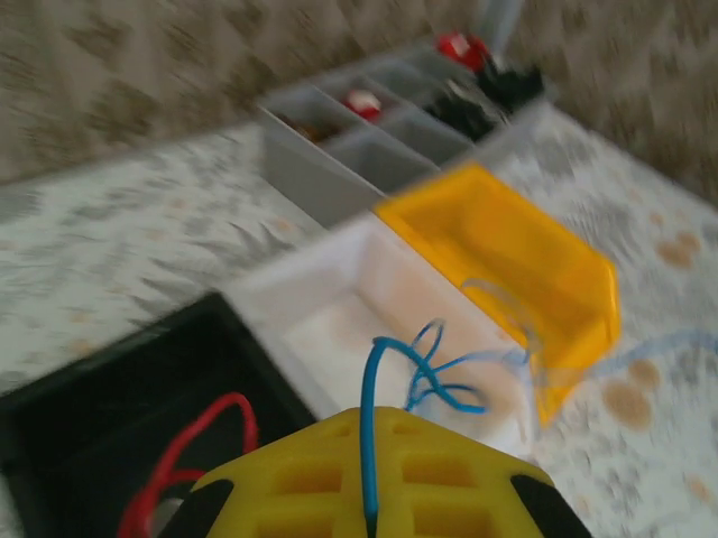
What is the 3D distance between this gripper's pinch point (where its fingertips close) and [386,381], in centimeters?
22.7

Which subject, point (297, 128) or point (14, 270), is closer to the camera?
point (14, 270)

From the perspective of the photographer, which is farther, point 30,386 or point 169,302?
point 169,302

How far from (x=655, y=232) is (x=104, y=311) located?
1.800 ft

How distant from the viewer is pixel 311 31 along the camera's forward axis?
0.51m

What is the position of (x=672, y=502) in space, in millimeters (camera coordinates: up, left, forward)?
(-159, -212, 296)

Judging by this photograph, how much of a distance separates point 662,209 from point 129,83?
0.60 m

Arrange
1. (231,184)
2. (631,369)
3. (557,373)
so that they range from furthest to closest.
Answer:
(231,184), (631,369), (557,373)

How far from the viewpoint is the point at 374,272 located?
0.33m

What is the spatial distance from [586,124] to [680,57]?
14.1cm

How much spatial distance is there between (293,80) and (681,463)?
538mm

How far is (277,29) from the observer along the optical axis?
476 mm

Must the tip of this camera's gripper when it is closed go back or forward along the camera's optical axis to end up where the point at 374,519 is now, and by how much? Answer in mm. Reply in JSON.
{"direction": "back", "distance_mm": 38}

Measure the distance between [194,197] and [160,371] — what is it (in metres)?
0.20

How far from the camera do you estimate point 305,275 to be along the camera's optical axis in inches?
11.41

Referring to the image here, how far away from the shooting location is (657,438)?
32.4 cm

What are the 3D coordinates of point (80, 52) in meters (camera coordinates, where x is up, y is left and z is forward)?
(0.186, 0.242, 0.370)

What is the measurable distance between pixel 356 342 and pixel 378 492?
0.27 m

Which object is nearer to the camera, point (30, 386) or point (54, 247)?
point (30, 386)

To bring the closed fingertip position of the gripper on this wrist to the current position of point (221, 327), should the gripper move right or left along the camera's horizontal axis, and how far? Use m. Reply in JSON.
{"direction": "left", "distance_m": 0.081}

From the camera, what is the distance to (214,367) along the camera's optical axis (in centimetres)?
28.9

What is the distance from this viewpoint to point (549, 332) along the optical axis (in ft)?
1.21

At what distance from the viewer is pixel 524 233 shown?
14.22 inches

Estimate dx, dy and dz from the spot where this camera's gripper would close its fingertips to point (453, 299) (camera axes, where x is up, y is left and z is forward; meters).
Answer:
(0.015, -0.056, 0.186)

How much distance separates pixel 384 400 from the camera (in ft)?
1.00

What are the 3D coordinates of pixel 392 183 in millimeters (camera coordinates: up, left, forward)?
(79, -27, 399)

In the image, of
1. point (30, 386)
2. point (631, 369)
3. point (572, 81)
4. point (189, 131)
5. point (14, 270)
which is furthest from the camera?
point (572, 81)
